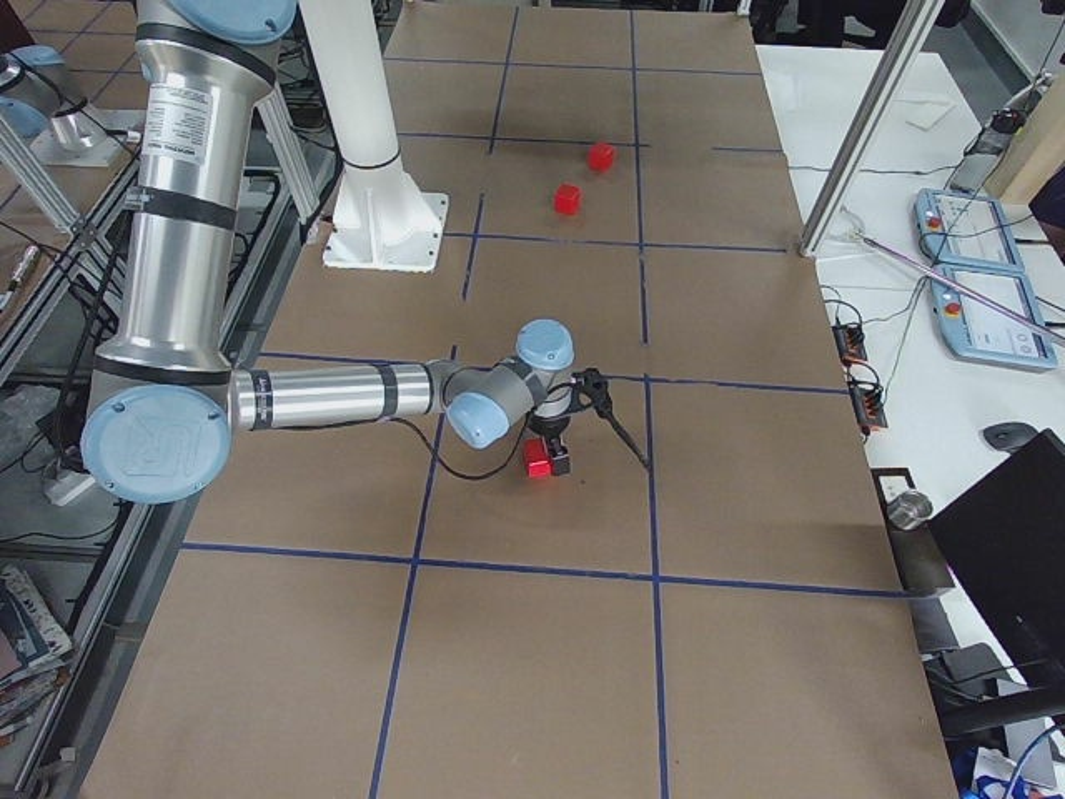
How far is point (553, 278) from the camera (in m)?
1.399
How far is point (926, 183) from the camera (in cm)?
176.5
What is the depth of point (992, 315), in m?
1.435
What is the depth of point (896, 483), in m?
1.141
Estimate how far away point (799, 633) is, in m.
0.957
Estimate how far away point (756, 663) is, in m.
0.933
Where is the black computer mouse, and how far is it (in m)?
(1009, 436), 1.258 m
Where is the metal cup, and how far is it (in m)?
(909, 510), 1.085 m
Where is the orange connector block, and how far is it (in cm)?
(849, 335), 138.7 cm
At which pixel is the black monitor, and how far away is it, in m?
(1004, 540), 0.858 m
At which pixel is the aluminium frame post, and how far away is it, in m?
(914, 25), 1.018 m
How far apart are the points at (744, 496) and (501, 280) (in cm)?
69.7
